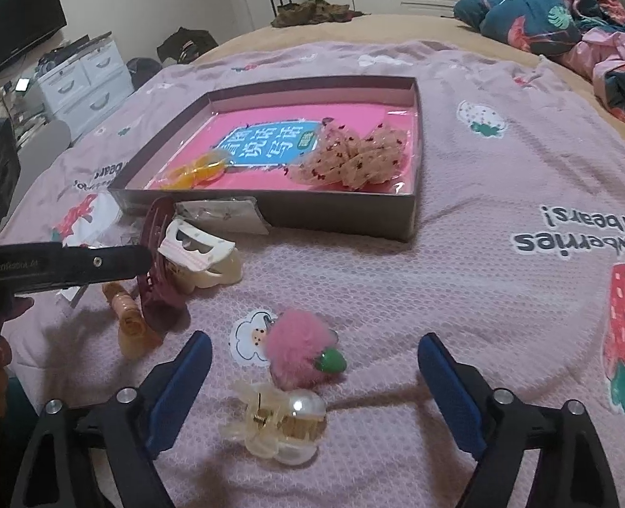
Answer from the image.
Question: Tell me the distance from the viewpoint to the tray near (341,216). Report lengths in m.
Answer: 0.189

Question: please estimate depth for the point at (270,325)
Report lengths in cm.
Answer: 16.4

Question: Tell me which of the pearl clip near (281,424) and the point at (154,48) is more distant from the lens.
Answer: point at (154,48)

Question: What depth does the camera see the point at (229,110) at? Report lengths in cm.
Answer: 38.7

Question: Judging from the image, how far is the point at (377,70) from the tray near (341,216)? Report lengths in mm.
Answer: 345

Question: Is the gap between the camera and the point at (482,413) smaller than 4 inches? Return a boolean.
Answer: True

